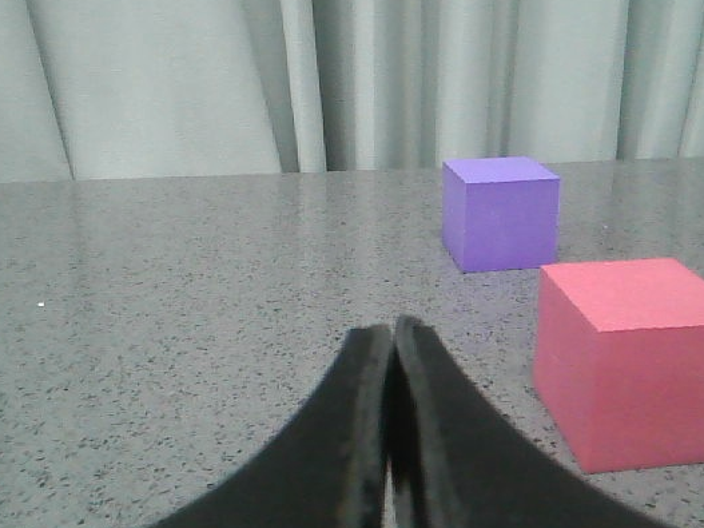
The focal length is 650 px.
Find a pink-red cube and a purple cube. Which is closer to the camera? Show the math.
Pink-red cube: pixel (645, 357), depth: about 22.8 cm
Purple cube: pixel (500, 201), depth: about 40.2 cm
Depths: 22.8 < 40.2
Closer to the camera: pink-red cube
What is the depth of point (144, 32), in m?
0.601
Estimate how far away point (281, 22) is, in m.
0.630
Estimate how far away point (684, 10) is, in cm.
65.3
